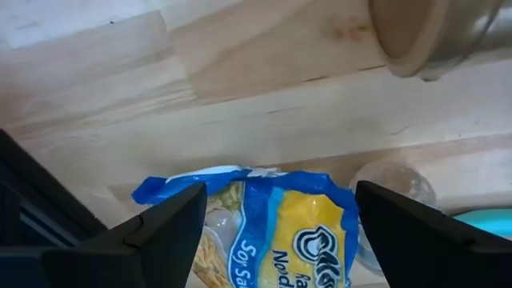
1. Is the closest approach of the TCP's axis to the blue-and-yellow noodle packet at pixel x=272, y=233 within 0.04 m?
yes
